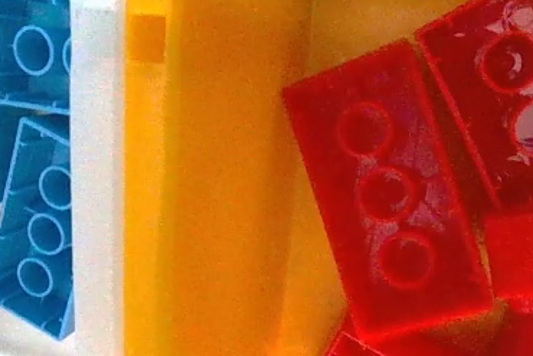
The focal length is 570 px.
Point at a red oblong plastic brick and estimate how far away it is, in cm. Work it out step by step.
Location: (378, 169)
Edge pixels: (346, 63), (428, 324)
Size in the image = sqrt((428 - 346)^2 + (324 - 63)^2) = 274 px
Real size: about 5.9 cm
Distance = focal length * real size / size in the image = 570 * 5.9 / 274 = 12.3 cm
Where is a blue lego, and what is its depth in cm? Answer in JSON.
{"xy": [29, 274], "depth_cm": 17.5}
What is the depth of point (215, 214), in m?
0.113
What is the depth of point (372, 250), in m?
0.124
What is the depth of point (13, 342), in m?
0.219
